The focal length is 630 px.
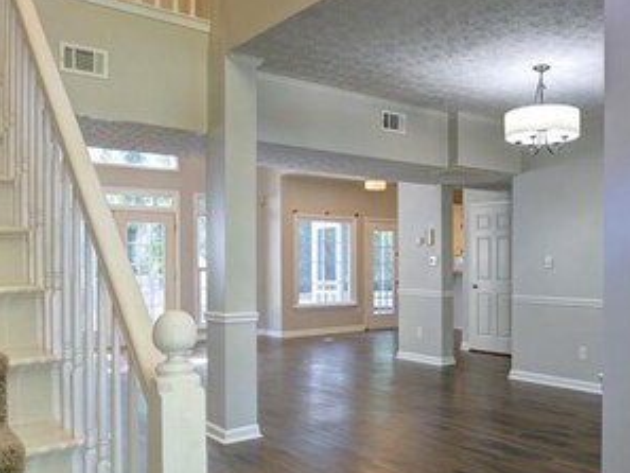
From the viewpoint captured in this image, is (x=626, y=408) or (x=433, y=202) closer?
(x=626, y=408)

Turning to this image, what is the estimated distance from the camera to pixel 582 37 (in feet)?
12.2

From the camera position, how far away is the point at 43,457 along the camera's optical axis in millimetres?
1727

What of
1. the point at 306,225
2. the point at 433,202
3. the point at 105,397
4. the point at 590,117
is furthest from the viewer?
the point at 306,225

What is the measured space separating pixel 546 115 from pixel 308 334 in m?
7.31

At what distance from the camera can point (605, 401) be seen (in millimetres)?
1986

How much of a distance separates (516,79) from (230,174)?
88.8 inches

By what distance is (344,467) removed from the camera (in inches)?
147

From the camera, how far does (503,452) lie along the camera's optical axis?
3917 millimetres

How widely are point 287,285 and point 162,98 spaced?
21.3 ft

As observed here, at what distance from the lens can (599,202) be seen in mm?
5801

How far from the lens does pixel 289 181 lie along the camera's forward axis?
1077 centimetres

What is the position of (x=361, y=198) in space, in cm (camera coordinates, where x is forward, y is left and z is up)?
(1140, -90, 68)

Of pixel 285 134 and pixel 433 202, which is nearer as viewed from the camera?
pixel 285 134

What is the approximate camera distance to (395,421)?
480 cm

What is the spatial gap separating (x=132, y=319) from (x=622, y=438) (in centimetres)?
158

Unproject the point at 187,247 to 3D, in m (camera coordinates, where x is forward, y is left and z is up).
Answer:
(9.86, 1.85, -0.18)

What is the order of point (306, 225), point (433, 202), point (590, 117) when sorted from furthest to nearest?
point (306, 225) > point (433, 202) > point (590, 117)

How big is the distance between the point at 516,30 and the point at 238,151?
1967 mm

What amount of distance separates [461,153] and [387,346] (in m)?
3.90

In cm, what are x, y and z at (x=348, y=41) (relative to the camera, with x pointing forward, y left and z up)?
(401, -24, 122)

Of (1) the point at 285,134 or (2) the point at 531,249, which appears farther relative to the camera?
(2) the point at 531,249

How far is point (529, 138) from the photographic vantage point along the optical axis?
13.6 ft
